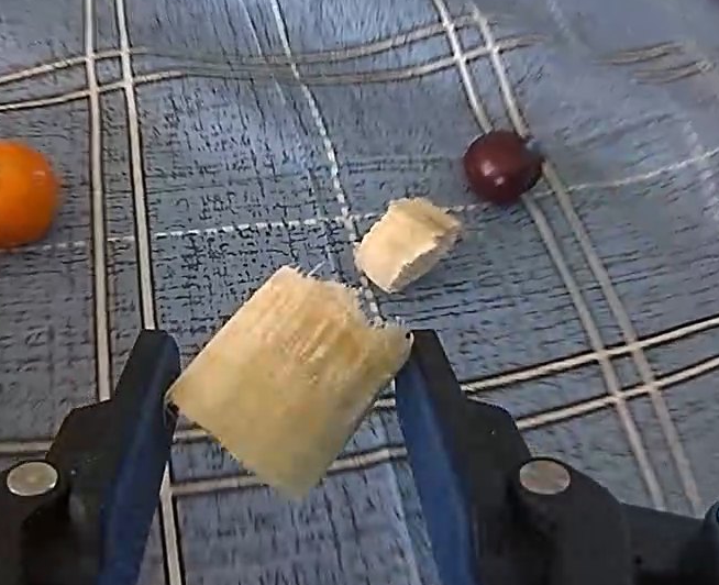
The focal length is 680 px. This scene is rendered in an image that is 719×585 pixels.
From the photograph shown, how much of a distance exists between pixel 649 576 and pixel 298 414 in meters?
0.055

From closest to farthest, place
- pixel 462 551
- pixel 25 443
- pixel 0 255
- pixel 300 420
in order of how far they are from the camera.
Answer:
pixel 462 551
pixel 300 420
pixel 25 443
pixel 0 255

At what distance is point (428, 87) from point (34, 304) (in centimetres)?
17.5

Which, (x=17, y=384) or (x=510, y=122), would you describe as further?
(x=510, y=122)

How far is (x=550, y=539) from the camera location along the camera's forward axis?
0.242 feet

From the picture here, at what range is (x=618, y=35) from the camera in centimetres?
31.0

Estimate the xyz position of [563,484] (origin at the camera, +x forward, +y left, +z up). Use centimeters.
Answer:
(8.2, -2.6, -2.5)

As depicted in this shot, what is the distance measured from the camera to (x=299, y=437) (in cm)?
9.8

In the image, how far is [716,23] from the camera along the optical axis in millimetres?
337

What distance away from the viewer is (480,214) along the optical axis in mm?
239

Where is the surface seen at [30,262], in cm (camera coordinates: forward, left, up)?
(19.9, 10.5, 0.7)

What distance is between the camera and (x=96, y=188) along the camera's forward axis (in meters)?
0.218

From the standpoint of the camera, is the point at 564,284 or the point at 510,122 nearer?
the point at 564,284

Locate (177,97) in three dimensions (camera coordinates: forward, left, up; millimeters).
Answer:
(239, 68, 72)

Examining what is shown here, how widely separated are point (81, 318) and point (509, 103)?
0.186m

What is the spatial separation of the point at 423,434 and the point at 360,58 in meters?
0.211

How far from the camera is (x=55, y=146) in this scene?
0.224 m

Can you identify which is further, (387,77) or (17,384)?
(387,77)

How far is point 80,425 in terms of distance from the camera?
9.0 cm

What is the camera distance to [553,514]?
0.077m

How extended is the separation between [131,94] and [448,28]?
5.29 inches

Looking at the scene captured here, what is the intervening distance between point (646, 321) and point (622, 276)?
1.9 cm

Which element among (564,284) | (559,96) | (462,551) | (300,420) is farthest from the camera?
(559,96)
